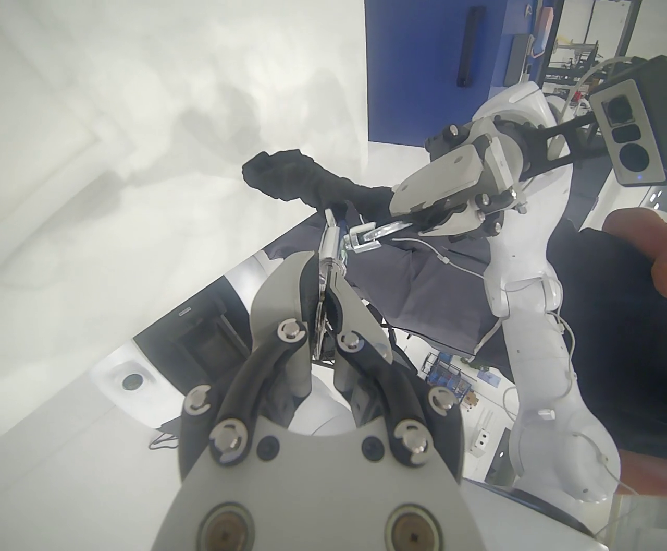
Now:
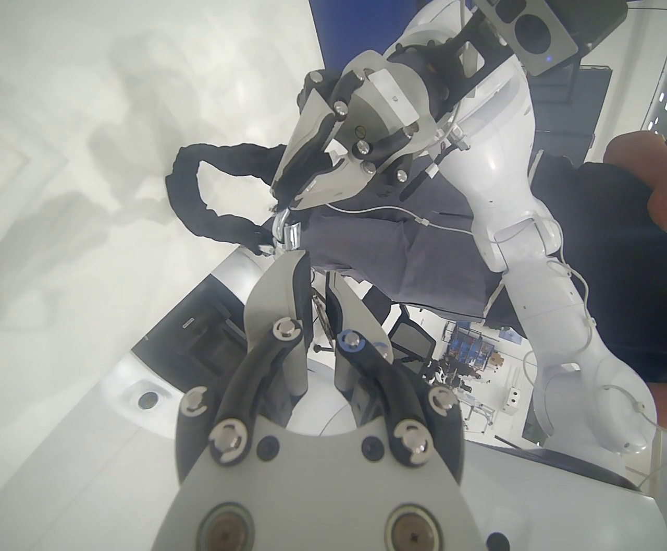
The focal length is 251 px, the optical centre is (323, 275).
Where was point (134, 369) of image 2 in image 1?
[127, 349]
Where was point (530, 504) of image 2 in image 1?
[496, 533]
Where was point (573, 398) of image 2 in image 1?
[546, 444]
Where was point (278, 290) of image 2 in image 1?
moved
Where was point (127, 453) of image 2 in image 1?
[94, 431]
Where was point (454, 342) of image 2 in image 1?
[432, 374]
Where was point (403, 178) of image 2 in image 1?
moved
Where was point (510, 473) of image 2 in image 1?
[482, 503]
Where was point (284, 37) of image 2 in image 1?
[340, 72]
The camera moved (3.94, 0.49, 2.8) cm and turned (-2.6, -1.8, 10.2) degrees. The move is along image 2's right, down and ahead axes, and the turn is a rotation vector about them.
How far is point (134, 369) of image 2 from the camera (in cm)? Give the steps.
In image 1: (127, 349)
Lens distortion: too large to triangulate
Depth ~ 63.2 cm
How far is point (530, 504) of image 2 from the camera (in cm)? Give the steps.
In image 1: (496, 533)
Lens distortion: too large to triangulate
Depth ~ 23.7 cm
